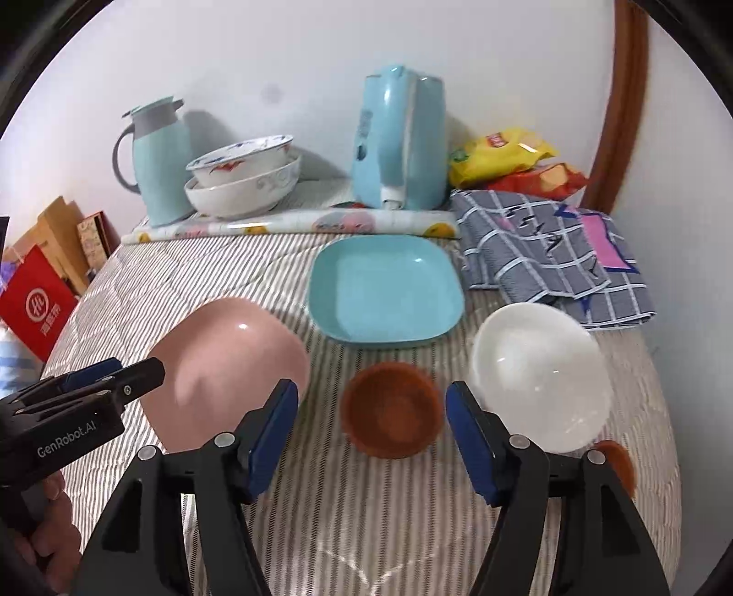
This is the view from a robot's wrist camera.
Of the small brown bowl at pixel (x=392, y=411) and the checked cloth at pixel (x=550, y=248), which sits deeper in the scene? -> checked cloth
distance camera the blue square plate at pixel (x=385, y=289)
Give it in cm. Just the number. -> 28.8
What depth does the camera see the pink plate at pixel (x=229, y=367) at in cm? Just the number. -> 22.4
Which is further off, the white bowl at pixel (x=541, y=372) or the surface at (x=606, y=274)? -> surface at (x=606, y=274)
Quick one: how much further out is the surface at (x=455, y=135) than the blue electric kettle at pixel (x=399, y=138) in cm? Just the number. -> 16.5
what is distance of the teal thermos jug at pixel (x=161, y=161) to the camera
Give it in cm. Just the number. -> 32.8
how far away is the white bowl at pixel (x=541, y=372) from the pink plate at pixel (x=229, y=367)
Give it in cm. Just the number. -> 27.1
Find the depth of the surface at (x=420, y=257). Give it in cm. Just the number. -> 30.5
